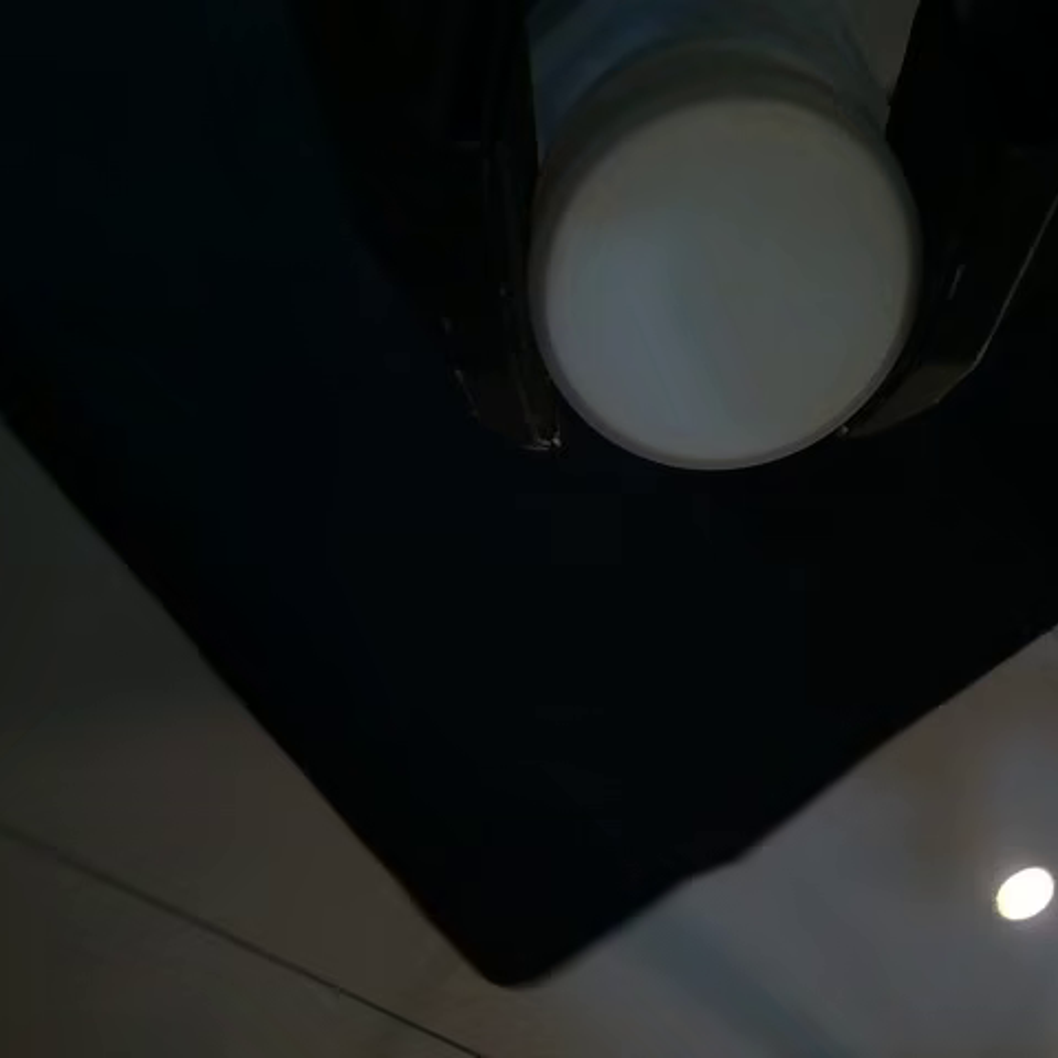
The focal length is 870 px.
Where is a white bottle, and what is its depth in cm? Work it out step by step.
Position in the image: (721, 274)
Opposite edges: (532, 234), (920, 234)
Span in pixels = 920 - 532 = 388 px
True span ≈ 3.3 cm
Depth = focal length * true span / span in pixels = 870 * 3.3 / 388 = 7.4 cm
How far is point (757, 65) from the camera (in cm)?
6.9
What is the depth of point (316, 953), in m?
0.793
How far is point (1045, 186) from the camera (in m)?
0.071
